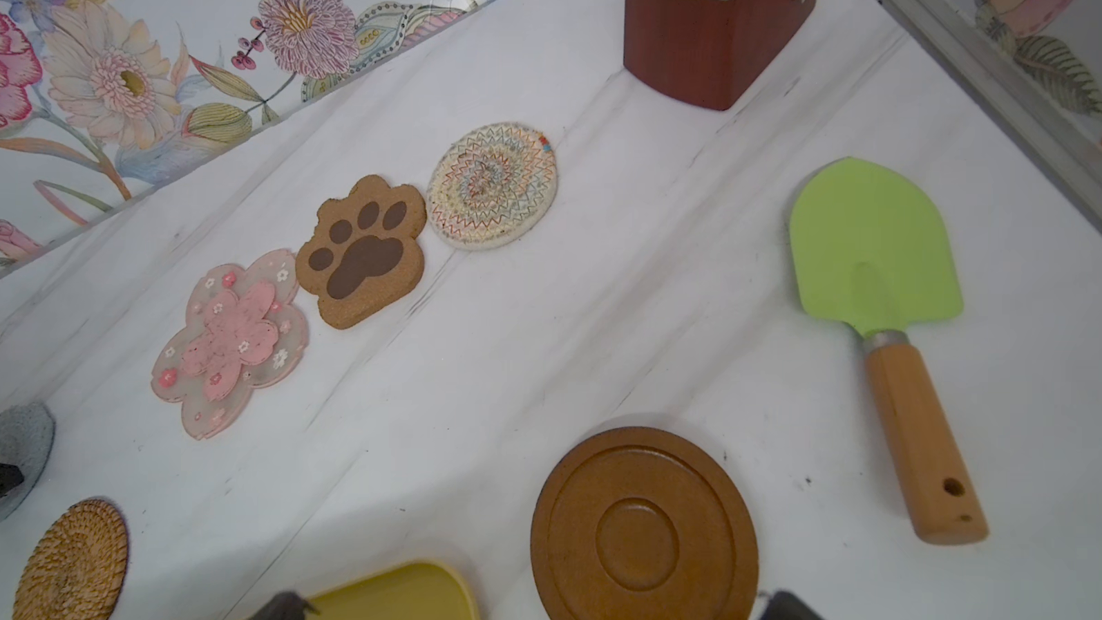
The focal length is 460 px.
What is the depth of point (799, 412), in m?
0.23
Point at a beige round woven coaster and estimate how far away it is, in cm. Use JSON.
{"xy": [73, 574], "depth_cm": 34.5}
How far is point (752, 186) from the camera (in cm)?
28.5
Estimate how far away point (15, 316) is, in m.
0.50
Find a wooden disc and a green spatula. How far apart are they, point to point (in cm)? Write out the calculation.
Wooden disc: at (644, 539), depth: about 23.2 cm
Green spatula: at (875, 268), depth: about 24.4 cm
Gap in the image plane: about 17.9 cm
Depth gap = 24.4 - 23.2 = 1.2 cm
Distance = sqrt(gap in the image plane^2 + depth gap^2) = sqrt(17.9^2 + 1.2^2) = 17.9 cm
